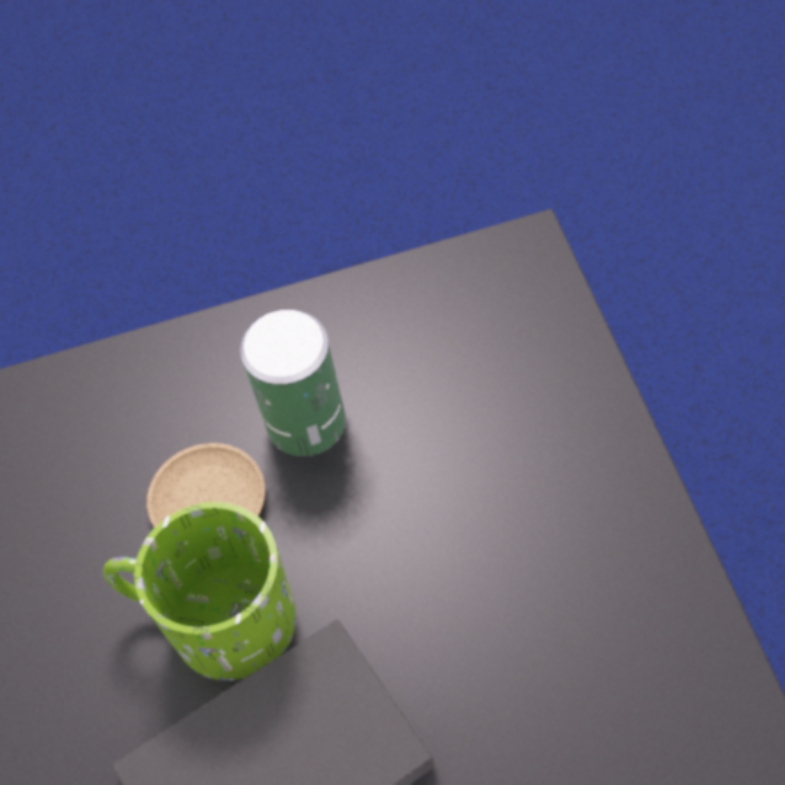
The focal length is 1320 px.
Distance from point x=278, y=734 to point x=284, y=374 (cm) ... 26.0 centimetres
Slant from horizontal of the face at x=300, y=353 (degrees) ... 0°
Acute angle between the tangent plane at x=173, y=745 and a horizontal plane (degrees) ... 0°
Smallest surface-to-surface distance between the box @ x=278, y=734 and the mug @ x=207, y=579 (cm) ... 0.6 centimetres
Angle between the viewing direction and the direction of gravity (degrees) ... 32°
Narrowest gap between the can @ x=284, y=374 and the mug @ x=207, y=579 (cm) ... 9.6 centimetres
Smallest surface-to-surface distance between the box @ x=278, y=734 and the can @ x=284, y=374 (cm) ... 15.2 centimetres
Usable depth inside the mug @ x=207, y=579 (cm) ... 10.0 centimetres
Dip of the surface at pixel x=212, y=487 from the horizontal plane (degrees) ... 0°
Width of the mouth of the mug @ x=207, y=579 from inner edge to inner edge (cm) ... 9.0 centimetres
